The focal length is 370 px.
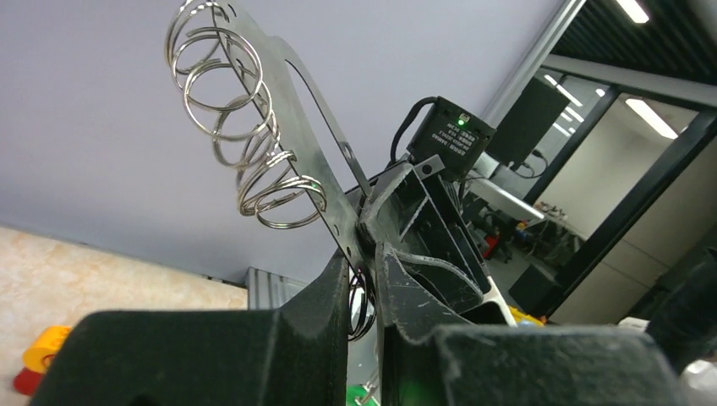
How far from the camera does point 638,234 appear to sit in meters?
3.615

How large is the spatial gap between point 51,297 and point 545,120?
1013mm

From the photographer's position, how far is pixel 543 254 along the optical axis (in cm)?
476.9

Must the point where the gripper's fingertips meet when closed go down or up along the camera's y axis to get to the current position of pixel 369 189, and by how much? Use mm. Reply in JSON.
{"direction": "up", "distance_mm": 27}

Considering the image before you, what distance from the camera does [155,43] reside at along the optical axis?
1.828ft

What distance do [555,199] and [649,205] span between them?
46.55 inches

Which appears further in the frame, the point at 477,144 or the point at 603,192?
the point at 603,192

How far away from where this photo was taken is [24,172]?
1.928 feet

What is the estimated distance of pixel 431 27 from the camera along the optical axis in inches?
25.75

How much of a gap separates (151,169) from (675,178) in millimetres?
4356

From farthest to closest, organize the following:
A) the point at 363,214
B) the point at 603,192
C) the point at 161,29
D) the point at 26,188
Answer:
the point at 603,192, the point at 26,188, the point at 161,29, the point at 363,214

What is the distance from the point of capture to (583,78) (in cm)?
461.8

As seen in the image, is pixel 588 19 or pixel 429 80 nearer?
pixel 429 80

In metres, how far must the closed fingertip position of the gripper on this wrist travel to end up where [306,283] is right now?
0.748

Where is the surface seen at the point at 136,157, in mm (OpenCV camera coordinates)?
(-393, -78, 625)

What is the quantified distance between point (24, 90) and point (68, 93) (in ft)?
0.178

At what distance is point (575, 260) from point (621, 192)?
1054 millimetres

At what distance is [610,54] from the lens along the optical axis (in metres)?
4.000

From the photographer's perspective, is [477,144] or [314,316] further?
[477,144]

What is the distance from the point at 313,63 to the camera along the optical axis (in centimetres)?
62.9

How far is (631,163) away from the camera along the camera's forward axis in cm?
412.6

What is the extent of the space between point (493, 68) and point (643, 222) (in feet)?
12.510

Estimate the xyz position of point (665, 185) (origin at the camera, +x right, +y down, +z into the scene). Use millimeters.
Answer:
(2882, -167, 3461)

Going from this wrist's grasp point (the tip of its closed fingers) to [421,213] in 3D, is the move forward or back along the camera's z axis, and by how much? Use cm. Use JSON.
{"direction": "forward", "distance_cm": 7.4}

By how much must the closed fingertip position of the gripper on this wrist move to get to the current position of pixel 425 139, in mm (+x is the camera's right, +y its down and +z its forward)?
(49, -70, 143)

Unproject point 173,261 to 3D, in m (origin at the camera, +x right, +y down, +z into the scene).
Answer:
(-0.385, 0.119, 0.734)

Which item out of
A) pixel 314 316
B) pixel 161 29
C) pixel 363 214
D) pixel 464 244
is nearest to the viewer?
pixel 314 316
